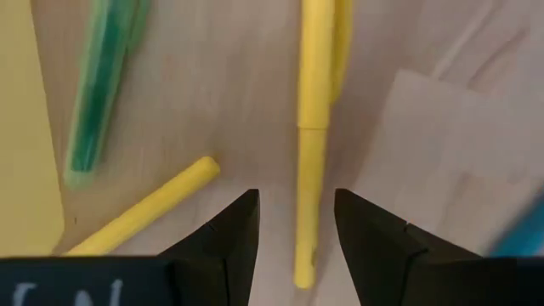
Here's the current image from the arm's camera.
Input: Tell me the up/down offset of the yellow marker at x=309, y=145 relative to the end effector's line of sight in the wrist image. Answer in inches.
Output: 0.8 inches up
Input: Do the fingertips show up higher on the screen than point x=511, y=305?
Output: yes
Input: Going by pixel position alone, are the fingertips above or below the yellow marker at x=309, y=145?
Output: below
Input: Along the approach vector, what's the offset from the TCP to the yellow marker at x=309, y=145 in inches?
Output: 0.3 inches
